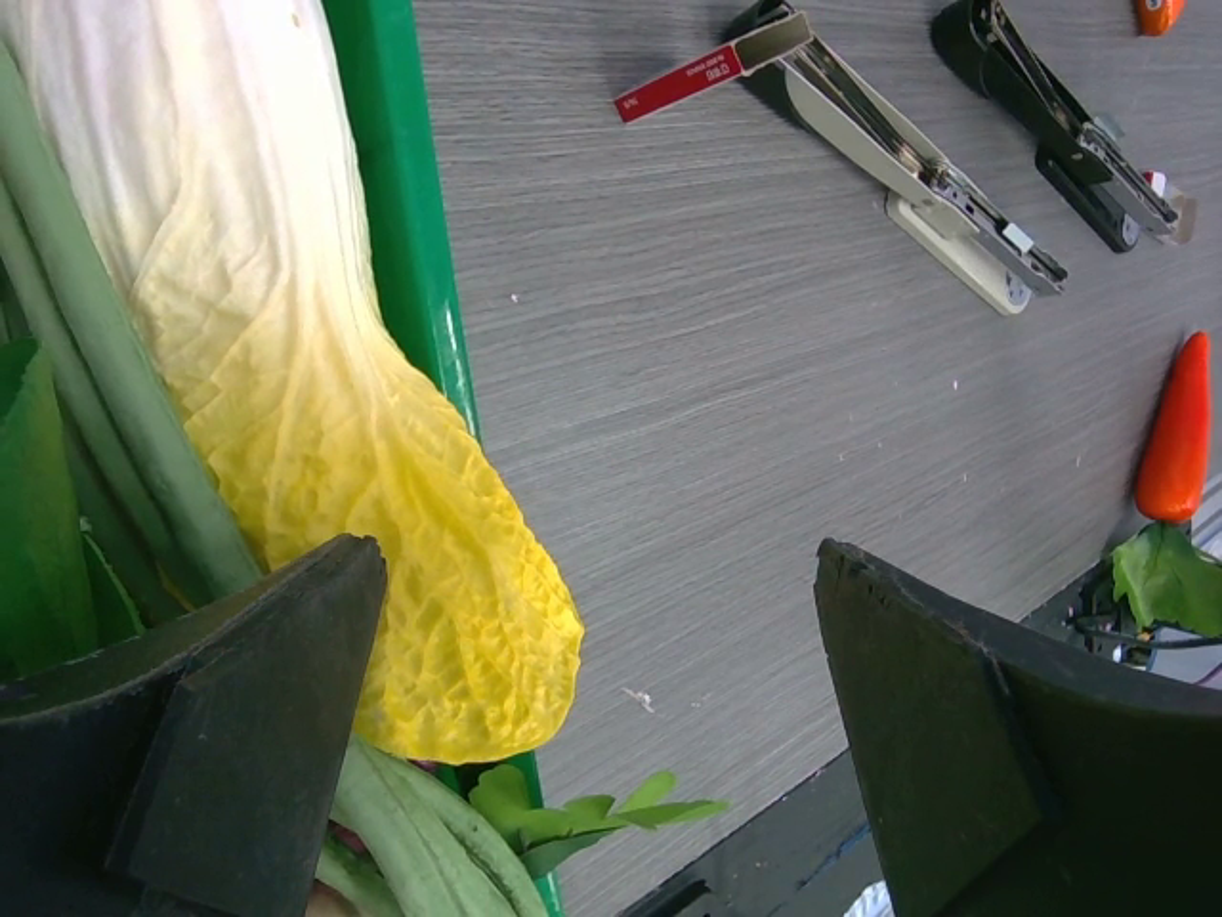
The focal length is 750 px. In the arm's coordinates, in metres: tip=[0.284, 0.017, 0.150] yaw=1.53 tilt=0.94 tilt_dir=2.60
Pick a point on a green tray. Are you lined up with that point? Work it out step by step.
Green tray: at (371, 29)
Spot straight below the gripper: (502, 523)
Offset right in the picture: about -0.020 m
Offset up in the picture: about 0.123 m
Picture right, in the arm's axes = (cos(yaw), sin(yaw)) = (cos(1.53), sin(1.53)) = (0.041, 0.999)
Picture up, in the arm's axes = (-sin(yaw), cos(yaw)) = (-0.999, 0.041)
Move = offset right * picture right + offset up * picture up = -0.020 * (0.041, 0.999) + 0.123 * (-0.999, 0.041) = (-0.124, -0.015) m
Target = tip + move = (0.284, 0.017) + (-0.124, -0.015) = (0.160, 0.002) m
Length of the move = sqrt((-0.124)^2 + (-0.015)^2) = 0.125 m
Lined up (within 0.02 m)? 0.125 >= 0.02, so no
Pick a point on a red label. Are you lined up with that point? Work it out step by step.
Red label: at (718, 65)
Spot straight below the gripper: (502, 523)
Offset right in the picture: about 0.098 m
Offset up in the picture: about 0.143 m
Picture right, in the arm's axes = (cos(yaw), sin(yaw)) = (cos(1.53), sin(1.53)) = (0.041, 0.999)
Picture up, in the arm's axes = (-sin(yaw), cos(yaw)) = (-0.999, 0.041)
Move = offset right * picture right + offset up * picture up = 0.098 * (0.041, 0.999) + 0.143 * (-0.999, 0.041) = (-0.139, 0.104) m
Target = tip + move = (0.284, 0.017) + (-0.139, 0.104) = (0.145, 0.121) m
Length of the move = sqrt((-0.139)^2 + 0.104^2) = 0.174 m
Lined up (within 0.02 m)? 0.174 >= 0.02, so no
